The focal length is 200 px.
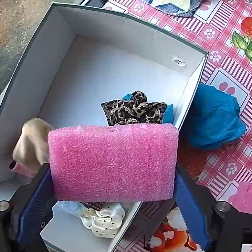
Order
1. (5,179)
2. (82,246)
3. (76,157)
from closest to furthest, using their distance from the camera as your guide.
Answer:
(76,157) → (82,246) → (5,179)

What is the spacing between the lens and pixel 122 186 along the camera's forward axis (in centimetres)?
10.0

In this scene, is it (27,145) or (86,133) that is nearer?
(86,133)

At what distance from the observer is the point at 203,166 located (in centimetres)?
27.3

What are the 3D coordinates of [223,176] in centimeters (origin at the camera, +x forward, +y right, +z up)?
(26.8, 14.7, -7.8)

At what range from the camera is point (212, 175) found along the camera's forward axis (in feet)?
0.89

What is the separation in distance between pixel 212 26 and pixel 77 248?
382 mm

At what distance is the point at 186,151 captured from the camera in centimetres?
27.7

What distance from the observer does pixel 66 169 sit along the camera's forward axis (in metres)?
0.10

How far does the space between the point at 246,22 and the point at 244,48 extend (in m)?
0.06

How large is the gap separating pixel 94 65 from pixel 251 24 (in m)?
0.28

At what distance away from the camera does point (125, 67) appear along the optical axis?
0.29m

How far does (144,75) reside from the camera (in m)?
0.28

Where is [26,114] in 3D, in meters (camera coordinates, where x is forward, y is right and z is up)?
(0.267, -0.146, 0.015)

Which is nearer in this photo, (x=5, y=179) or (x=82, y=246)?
(x=82, y=246)

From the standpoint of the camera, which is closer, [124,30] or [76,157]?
[76,157]

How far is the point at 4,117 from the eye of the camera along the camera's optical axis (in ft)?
0.72

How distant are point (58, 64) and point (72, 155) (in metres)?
0.23

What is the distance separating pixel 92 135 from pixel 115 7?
0.28m

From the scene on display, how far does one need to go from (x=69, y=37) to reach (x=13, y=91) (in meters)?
0.13

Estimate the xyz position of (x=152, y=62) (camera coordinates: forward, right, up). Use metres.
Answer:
(0.282, 0.039, 0.093)

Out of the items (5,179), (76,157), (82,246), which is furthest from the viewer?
(5,179)

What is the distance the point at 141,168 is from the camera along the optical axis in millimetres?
99
